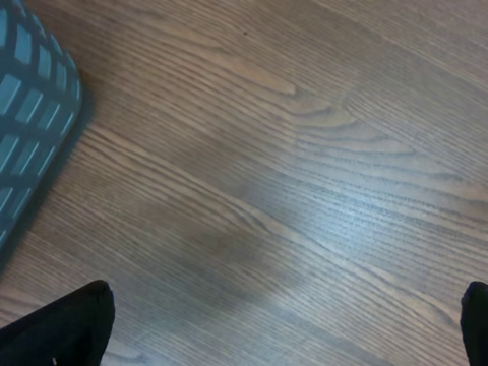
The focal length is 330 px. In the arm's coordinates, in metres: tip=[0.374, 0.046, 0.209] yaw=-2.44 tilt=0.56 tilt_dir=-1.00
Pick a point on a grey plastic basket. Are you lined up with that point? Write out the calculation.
Grey plastic basket: pixel (20, 93)
Spot straight below the gripper: (263, 243)
Gap right in the image ≈ -0.149 m
Gap up in the image ≈ 0.096 m
Image right, in the arm's axes = (cos(yaw), sin(yaw)) = (cos(-2.44), sin(-2.44)) = (-0.764, -0.645)
Image up, in the arm's axes = (-sin(yaw), cos(yaw)) = (0.645, -0.764)
Move = gap right * image right + gap up * image up = -0.149 * (-0.764, -0.645) + 0.096 * (0.645, -0.764) = (0.176, 0.023) m
Goal = tip + move = (0.374, 0.046) + (0.176, 0.023) = (0.550, 0.069) m
Distance to move = sqrt(0.176^2 + 0.023^2) = 0.177 m
Lined up (within 0.02 m)? 0.177 >= 0.02, so no
